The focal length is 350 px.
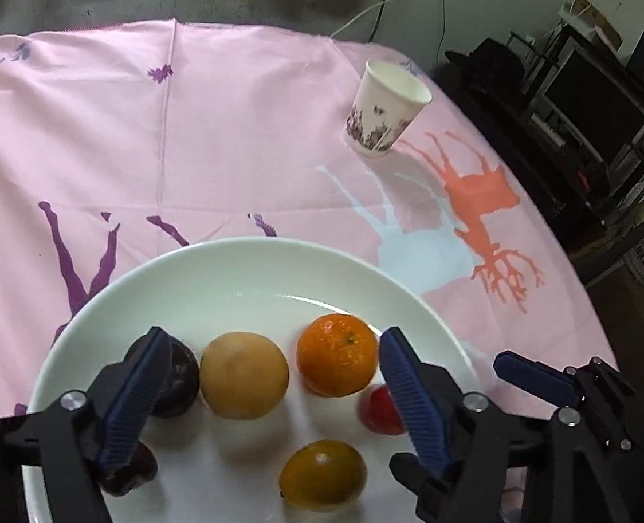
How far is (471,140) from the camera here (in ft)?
1.393

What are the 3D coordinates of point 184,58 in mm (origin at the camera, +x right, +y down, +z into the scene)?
(-155, -238, 340)

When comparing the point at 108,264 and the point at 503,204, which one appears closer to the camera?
the point at 108,264

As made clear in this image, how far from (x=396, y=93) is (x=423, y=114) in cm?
16.8

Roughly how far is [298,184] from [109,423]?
0.252 m

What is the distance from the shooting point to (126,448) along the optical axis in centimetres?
6.8

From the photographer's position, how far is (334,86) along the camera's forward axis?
403mm

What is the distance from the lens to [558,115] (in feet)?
3.627

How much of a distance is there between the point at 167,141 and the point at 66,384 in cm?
22.0

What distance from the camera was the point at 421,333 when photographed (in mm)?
221

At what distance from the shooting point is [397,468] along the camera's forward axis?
0.414 feet

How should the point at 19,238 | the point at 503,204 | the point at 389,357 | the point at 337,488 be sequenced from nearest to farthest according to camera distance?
the point at 389,357 < the point at 337,488 < the point at 19,238 < the point at 503,204

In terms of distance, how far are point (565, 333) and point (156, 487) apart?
370mm

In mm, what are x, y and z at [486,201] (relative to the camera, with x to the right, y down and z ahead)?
(186, -63, 359)

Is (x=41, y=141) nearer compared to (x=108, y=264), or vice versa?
(x=108, y=264)

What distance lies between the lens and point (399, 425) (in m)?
0.179

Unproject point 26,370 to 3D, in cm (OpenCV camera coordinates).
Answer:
(-16.2, 6.6, 13.8)

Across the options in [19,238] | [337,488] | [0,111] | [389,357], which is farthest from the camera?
[0,111]

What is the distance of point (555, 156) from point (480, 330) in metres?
0.855

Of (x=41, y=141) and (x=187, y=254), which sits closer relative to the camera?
(x=187, y=254)

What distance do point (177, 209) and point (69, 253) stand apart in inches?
3.39

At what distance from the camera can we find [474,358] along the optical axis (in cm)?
25.1

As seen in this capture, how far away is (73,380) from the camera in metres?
0.132
